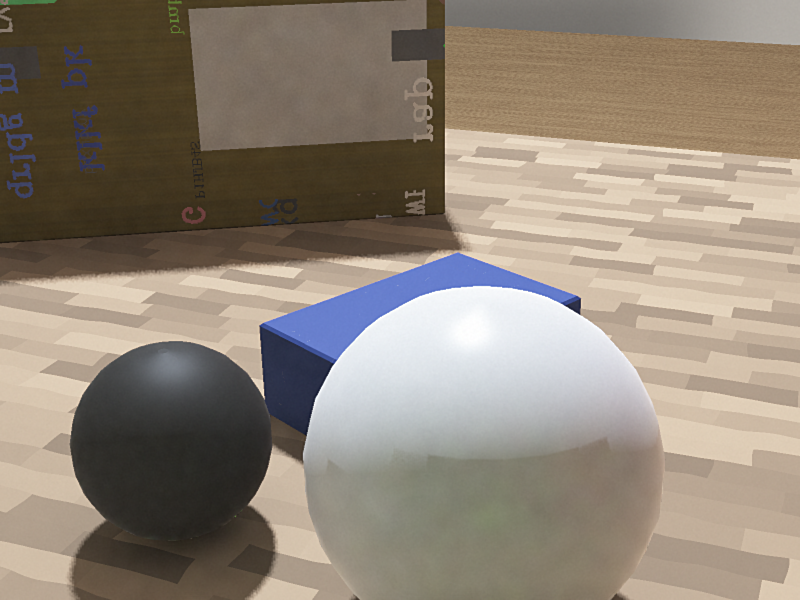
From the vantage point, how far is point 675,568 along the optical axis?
0.238m

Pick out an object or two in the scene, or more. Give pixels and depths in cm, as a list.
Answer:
- ball [483,454]: 18.1 cm

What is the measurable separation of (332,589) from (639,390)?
0.078 meters

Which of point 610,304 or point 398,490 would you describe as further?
point 610,304

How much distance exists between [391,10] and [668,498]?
219 mm

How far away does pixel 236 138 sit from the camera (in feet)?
1.372

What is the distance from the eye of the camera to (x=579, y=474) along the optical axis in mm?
183

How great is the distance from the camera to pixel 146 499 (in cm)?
22.8

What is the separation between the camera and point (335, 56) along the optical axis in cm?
41.2

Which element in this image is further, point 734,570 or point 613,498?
point 734,570

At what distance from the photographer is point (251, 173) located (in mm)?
424

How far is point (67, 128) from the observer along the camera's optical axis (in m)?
0.408

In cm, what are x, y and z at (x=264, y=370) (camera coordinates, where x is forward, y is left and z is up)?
(29.4, 3.5, -1.8)

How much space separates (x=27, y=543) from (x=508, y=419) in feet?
0.408

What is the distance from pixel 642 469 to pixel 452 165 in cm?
32.3

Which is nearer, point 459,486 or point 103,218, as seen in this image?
point 459,486

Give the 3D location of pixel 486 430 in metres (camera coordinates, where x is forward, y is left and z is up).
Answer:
(0.182, -0.014, -0.021)

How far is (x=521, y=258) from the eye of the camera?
1.310ft
